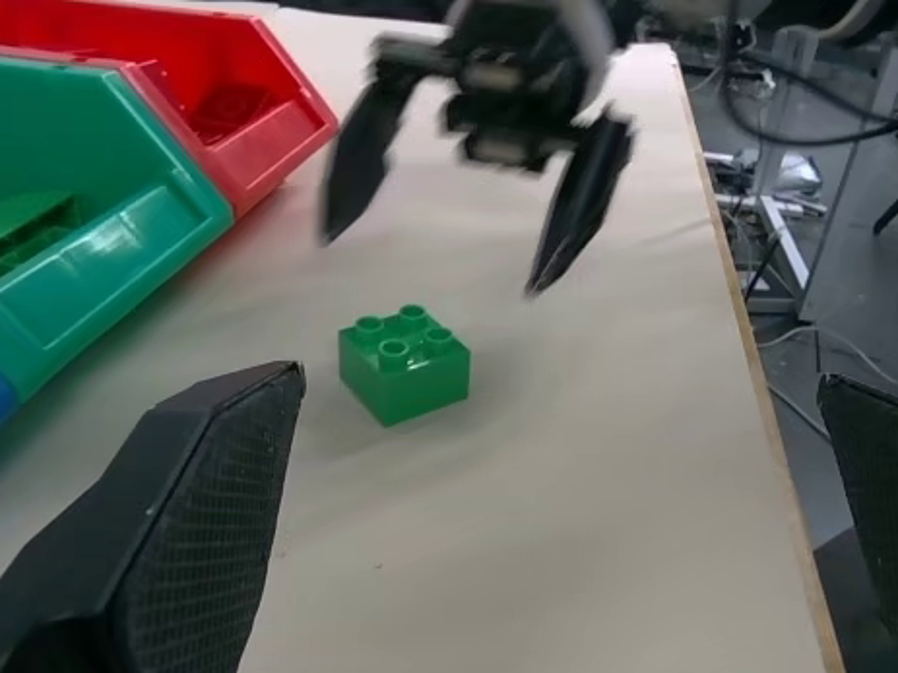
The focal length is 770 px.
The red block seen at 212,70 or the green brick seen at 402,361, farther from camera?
The red block
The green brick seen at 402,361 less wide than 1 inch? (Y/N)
N
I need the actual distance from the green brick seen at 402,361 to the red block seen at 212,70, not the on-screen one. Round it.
Around 10 inches
